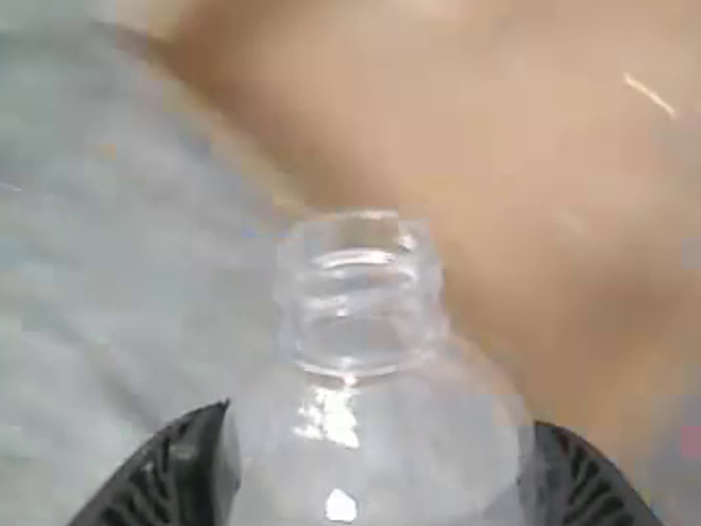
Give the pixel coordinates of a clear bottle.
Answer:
(356, 344)

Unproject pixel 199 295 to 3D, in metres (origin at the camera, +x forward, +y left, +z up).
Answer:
(0.258, 0.043, -0.009)

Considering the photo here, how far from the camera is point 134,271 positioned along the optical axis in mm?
257

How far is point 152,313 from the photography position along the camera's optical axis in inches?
10.09

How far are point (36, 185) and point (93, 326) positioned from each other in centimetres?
4.3

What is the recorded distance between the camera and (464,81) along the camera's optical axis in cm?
27.1

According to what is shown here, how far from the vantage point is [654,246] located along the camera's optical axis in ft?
0.888

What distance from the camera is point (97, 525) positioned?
10.2 cm

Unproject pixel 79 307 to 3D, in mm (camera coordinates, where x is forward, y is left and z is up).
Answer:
(255, 76, -13)

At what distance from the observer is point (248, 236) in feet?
0.856

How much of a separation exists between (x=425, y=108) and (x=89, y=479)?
0.144 m

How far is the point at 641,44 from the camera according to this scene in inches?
10.91

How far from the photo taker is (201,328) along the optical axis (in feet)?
0.843
